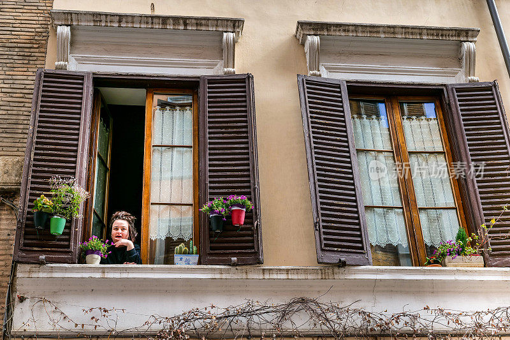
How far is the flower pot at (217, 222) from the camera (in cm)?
596.1
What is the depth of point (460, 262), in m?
6.20
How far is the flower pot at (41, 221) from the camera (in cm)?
575.8
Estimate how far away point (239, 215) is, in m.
5.96
